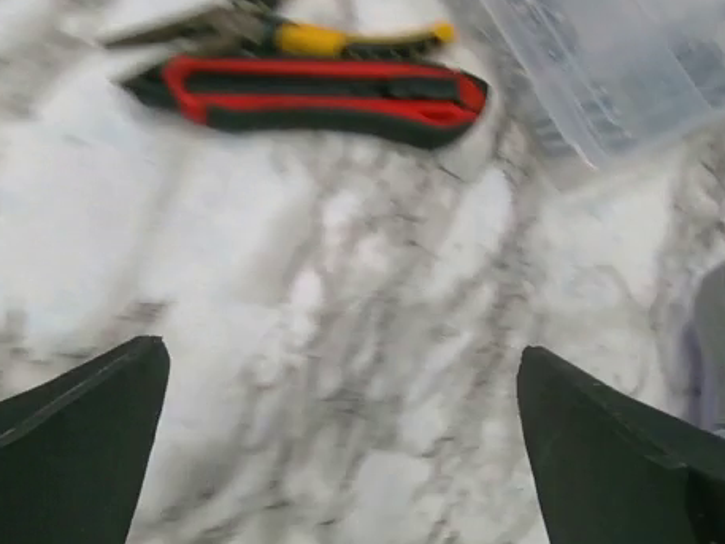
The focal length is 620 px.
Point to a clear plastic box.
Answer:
[597,16]

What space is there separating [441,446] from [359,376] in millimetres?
44

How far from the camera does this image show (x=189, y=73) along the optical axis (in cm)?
26.8

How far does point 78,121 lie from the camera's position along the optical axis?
268 mm

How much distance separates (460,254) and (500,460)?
91mm

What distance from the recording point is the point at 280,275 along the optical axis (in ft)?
0.863

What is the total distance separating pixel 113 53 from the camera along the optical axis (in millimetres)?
280

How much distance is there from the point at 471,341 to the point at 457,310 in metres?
0.015

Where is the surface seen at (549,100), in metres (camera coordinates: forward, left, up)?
(0.273, -0.082, 0.075)

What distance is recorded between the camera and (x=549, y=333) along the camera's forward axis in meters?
0.277

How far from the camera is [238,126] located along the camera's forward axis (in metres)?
0.274

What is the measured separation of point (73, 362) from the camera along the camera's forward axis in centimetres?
23.7

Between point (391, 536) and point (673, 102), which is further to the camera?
point (673, 102)

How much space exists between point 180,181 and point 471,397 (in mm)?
155

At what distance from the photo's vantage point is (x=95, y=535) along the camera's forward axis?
111 millimetres

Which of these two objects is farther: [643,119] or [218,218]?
[643,119]

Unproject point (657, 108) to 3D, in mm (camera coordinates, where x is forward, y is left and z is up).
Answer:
(315, -150, 83)

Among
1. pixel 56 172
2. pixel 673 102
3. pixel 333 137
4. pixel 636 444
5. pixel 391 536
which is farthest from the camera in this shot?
pixel 673 102
